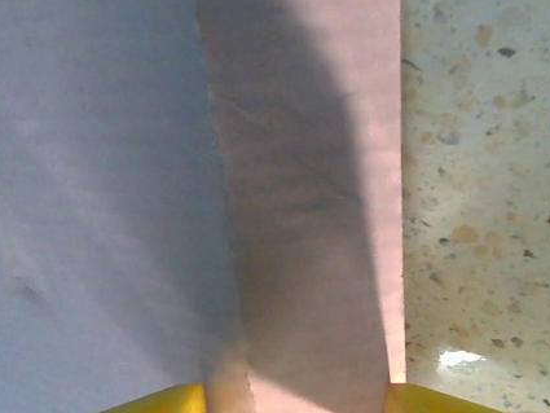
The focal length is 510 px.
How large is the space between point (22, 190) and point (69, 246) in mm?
18

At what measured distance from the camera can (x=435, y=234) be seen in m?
0.084

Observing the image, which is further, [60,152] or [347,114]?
[60,152]

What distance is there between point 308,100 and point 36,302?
0.335ft

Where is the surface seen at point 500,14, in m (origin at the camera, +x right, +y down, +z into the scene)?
(0.029, -0.025, 0.064)

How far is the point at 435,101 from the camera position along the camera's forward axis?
74 mm

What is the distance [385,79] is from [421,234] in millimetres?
27

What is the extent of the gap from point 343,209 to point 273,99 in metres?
0.021

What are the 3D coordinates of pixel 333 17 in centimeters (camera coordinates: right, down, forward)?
(0.8, -2.6, 7.0)

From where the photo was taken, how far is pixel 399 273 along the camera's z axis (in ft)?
0.287

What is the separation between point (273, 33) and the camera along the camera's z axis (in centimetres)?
6.8

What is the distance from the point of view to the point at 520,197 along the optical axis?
0.074 metres

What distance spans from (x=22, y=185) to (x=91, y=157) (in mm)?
33

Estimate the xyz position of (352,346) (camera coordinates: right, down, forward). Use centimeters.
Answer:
(1.4, 2.5, 9.0)

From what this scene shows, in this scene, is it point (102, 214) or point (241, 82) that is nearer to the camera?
point (241, 82)

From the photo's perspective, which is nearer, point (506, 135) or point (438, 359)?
point (506, 135)

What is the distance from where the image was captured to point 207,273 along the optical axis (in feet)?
0.276

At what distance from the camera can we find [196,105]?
0.236 ft

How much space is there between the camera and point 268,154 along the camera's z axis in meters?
0.074

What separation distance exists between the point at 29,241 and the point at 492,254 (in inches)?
4.16

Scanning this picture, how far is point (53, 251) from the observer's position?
120 mm
